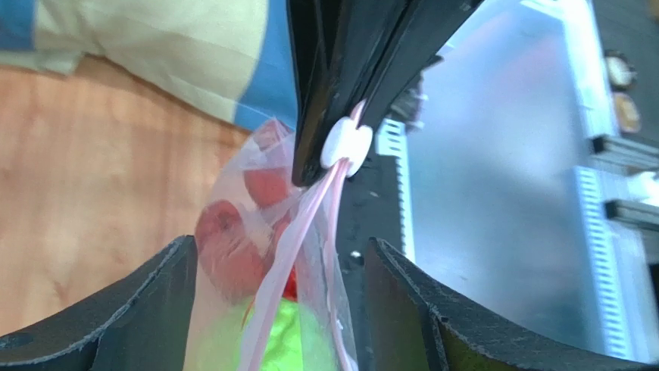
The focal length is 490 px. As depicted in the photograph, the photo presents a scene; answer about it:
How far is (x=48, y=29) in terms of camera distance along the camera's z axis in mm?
384

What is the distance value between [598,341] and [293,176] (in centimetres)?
69.9

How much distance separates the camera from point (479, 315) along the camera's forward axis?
9.2 centimetres

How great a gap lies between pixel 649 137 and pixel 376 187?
2730 millimetres

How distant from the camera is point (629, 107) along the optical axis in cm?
269.0

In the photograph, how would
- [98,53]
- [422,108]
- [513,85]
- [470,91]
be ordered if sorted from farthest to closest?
[513,85] > [470,91] > [422,108] > [98,53]

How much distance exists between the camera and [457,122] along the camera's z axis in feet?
2.272

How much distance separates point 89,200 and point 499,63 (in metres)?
0.629

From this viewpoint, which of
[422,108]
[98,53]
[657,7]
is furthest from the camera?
[657,7]

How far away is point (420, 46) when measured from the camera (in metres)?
0.148

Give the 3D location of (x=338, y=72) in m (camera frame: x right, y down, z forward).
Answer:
(0.002, -0.034, 0.149)

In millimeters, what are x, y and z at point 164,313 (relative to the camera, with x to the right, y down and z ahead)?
(-36, 28, 105)

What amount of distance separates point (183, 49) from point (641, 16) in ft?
11.492

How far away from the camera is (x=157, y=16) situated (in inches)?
15.74

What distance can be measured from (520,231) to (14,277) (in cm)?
60.6

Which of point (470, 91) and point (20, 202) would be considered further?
point (470, 91)

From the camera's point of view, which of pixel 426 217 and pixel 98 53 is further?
pixel 426 217

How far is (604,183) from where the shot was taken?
2.721 ft

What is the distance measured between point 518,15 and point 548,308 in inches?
18.82

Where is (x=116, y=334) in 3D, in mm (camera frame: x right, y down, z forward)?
(-35, 24, 76)

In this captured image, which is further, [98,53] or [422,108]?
[422,108]

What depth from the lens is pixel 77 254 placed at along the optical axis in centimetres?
40.6

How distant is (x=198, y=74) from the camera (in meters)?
0.446
